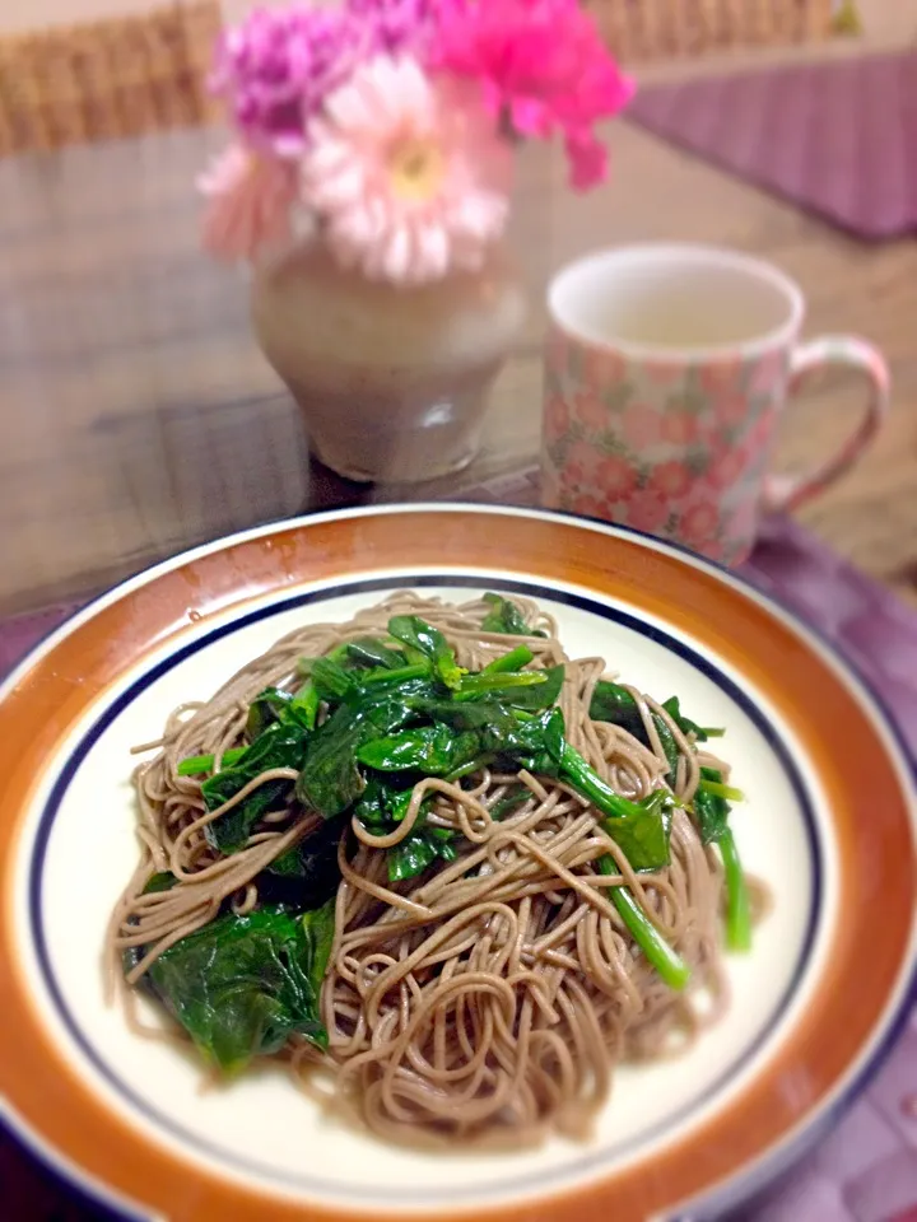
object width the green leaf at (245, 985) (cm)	4.6
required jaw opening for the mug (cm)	11.9
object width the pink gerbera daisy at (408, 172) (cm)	7.5
